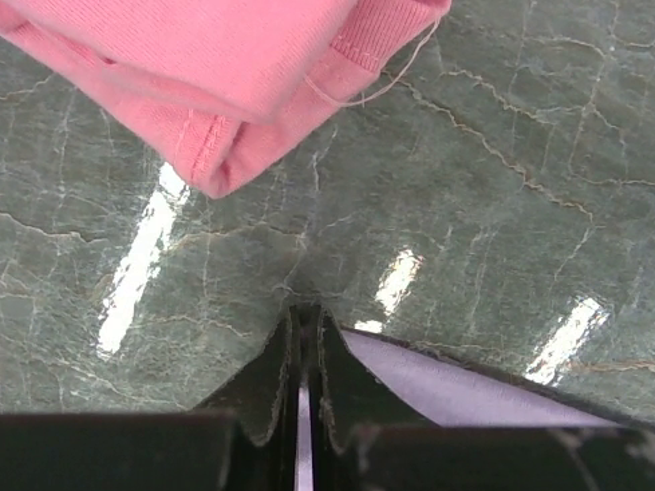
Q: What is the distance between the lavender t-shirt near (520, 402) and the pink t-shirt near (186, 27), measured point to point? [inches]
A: 5.6 in
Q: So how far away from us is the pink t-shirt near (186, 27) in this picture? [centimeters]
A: 9.4 cm
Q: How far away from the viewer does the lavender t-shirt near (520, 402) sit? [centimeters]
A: 16.5 cm
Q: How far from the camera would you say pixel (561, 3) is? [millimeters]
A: 131 mm
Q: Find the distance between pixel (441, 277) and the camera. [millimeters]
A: 152 mm
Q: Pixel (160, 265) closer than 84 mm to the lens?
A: no
